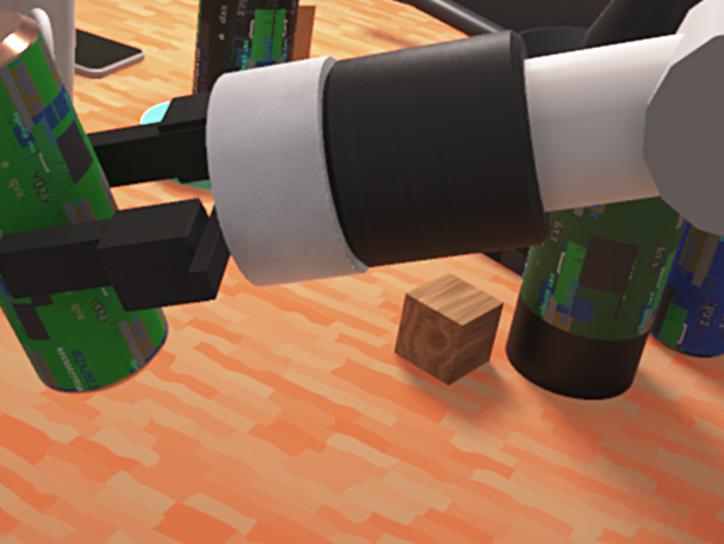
[INFO] distance the can at (16, 181) to the block at (448, 327): 28cm
[INFO] proximity winner the block at (448, 327) vs the can at (16, 181): the can
[INFO] the surface at (530, 281) z distance from camera: 60cm
[INFO] the surface at (619, 351)–the surface at (150, 458) distance: 25cm
[INFO] measured depth of the surface at (166, 159): 41cm
